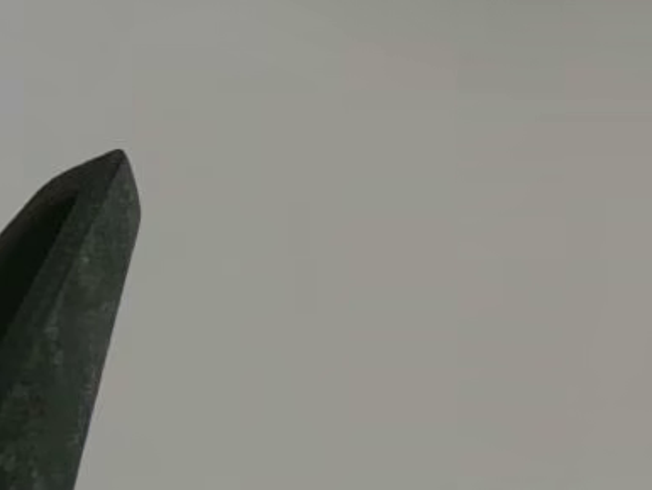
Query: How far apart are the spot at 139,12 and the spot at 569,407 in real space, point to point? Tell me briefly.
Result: Around 27.2 centimetres.
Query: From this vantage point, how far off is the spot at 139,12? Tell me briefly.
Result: 44.5 centimetres.
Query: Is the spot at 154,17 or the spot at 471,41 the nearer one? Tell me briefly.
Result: The spot at 471,41, it seems.
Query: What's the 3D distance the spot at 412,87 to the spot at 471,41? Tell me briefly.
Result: 3.3 centimetres
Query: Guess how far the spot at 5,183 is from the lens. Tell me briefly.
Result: I'd say 36.8 centimetres.
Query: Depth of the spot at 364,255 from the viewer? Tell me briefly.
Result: That's 30.0 centimetres.
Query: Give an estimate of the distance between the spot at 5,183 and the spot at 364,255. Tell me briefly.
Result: Just about 13.4 centimetres.
